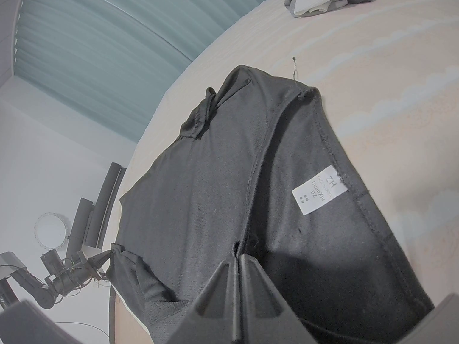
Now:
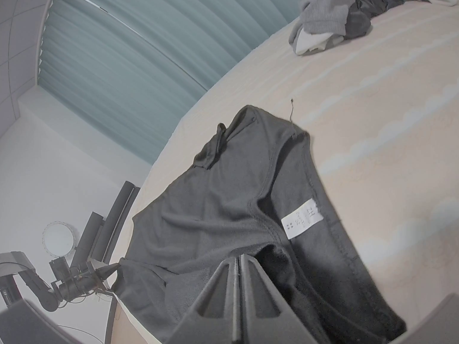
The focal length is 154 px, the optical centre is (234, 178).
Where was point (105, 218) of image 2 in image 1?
[94, 202]
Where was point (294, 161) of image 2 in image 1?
[303, 122]
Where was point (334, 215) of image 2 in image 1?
[361, 185]
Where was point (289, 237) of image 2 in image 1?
[304, 212]
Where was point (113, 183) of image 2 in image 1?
[99, 166]
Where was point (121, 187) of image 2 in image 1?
[107, 170]
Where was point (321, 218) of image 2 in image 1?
[345, 189]
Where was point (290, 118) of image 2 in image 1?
[293, 76]
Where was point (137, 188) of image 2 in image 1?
[124, 169]
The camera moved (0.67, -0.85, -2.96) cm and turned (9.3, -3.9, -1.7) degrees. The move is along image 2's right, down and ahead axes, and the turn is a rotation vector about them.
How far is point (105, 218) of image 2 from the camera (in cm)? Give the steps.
Same point in image 1: (94, 202)
Lens distortion: too large to triangulate
Depth by eye: about 172.4 cm
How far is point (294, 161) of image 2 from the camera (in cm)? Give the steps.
Same point in image 1: (303, 122)
Lens distortion: too large to triangulate
Depth by eye: about 14.8 cm
